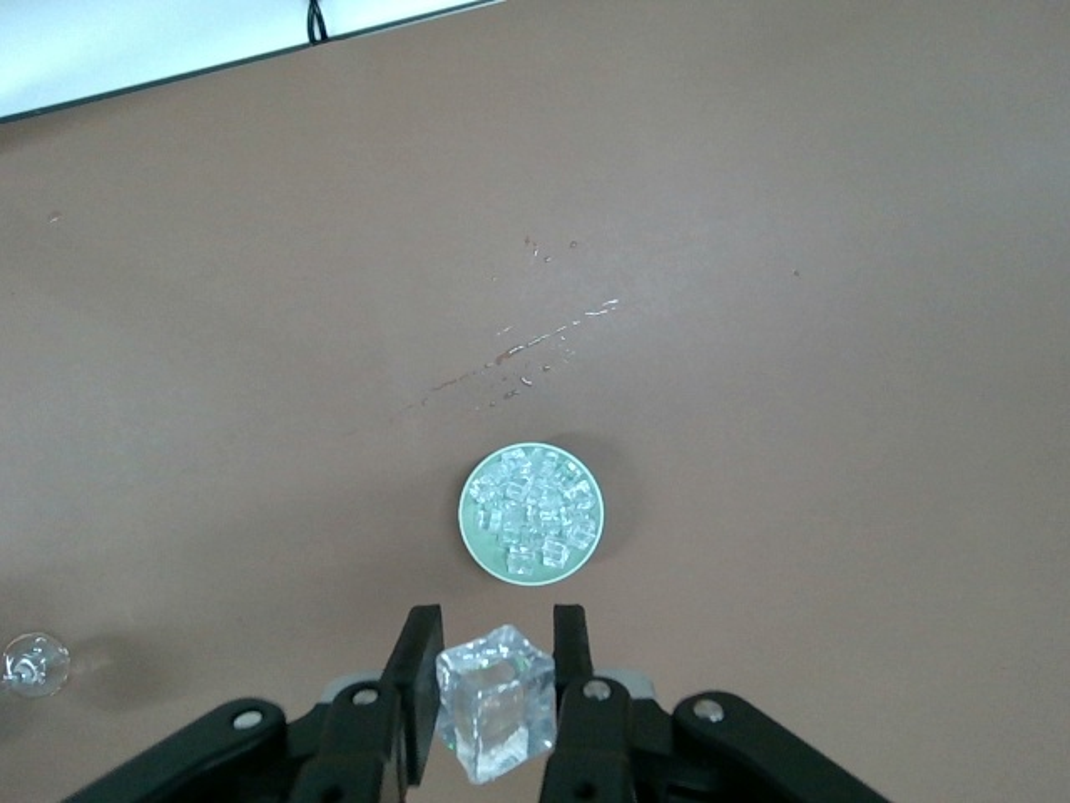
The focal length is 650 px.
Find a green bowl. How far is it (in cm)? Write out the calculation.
Location: (532, 511)
Endpoints: (458, 515), (604, 515)
Span in pixels = 604 - 458 = 146 px
Actual span ≈ 13.7 cm
Distance from the camera = focal length · actual span / span in pixels = 650 · 13.7 / 146 = 61.0 cm
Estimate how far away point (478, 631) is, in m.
0.661
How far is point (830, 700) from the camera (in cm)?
66.5
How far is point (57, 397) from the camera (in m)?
0.647
